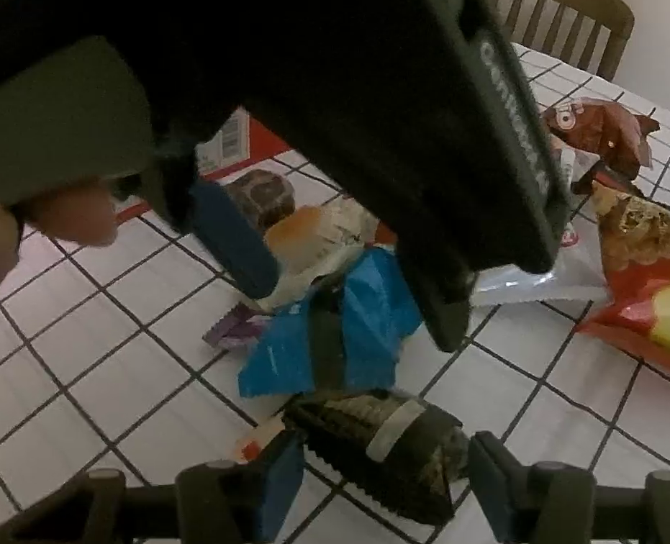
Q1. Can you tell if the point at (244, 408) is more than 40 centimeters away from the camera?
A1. nope

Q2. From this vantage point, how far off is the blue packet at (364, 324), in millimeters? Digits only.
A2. 177

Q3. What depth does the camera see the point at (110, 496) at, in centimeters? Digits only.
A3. 7.7

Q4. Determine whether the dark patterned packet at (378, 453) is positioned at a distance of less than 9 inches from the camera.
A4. yep

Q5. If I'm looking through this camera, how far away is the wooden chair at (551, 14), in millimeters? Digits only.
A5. 989

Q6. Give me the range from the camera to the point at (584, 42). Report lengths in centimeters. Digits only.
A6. 94.3

